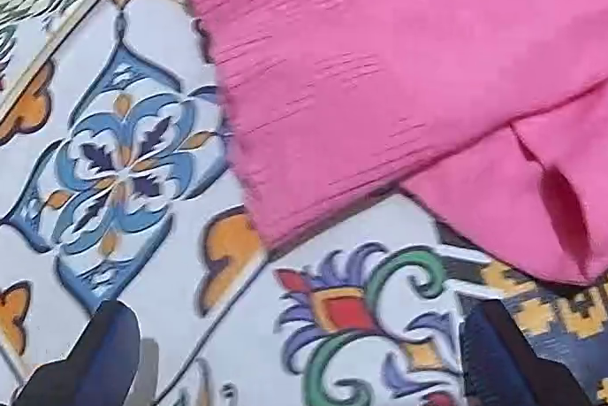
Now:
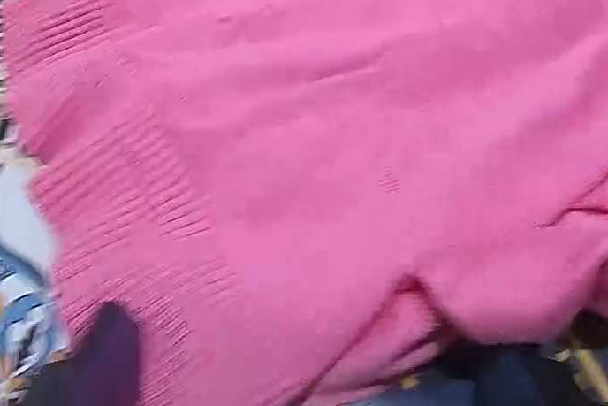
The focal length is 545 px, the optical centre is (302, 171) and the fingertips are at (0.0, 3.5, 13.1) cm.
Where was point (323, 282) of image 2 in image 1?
[450, 83]
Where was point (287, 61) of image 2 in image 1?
out of view
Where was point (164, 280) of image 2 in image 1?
[318, 70]
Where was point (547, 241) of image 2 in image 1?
out of view
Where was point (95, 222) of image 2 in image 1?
[261, 20]
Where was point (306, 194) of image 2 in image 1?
[437, 22]
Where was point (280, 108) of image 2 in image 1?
out of view
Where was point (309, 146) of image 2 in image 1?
out of view
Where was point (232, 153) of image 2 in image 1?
out of view
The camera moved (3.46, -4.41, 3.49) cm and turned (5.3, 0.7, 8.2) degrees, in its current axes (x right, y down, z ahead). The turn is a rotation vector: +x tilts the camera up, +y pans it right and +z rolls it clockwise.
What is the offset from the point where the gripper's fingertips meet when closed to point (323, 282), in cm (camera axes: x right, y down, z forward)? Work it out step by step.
Match in image 1: (450, 83)
Lens distortion: small
With the camera's turn undone = (450, 83) rotated by (-5.3, -0.7, -8.2) degrees = (431, 115)
Shift in y = 115 - 282 = -167 px
Pixels from centre = 115 - 171 = -56 px
Depth = (focal length * move down - pixels from centre * move ahead) / shift = (545 * (-4.41) - (-56) * 3.49) / (-167) = (-2403.45 - (-195.44)) / (-167) = -2208.01 / (-167) = 13.2 cm
Right of the camera = (x - centre x) * depth / focal length = (323 - 302) * 13.2 / 545 = 0.5 cm
Down from the camera = (y - centre y) * depth / focal length = (282 - 171) * 13.2 / 545 = 2.7 cm
From the fingertips = (right, down, depth) - fingertips = (0.5, 2.7, 13.2) - (0.0, 3.5, 13.1) = (0.5, -0.8, 0.1) cm
Is that point where the fingertips would close? yes
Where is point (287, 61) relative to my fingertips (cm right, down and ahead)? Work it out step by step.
Match in image 1: out of view, so can't triangulate
Depth: about 17.1 cm
Right of the camera = (x - centre x) * depth / focal length = (287 - 302) * 17.1 / 545 = -0.5 cm
Down from the camera = (y - centre y) * depth / focal length = (61 - 171) * 17.1 / 545 = -3.5 cm
From the fingertips = (right, down, depth) - fingertips = (-0.5, -3.5, 17.1) - (0.0, 3.5, 13.1) = (-0.5, -7.0, 4.0) cm
Is that point where the fingertips would close? no
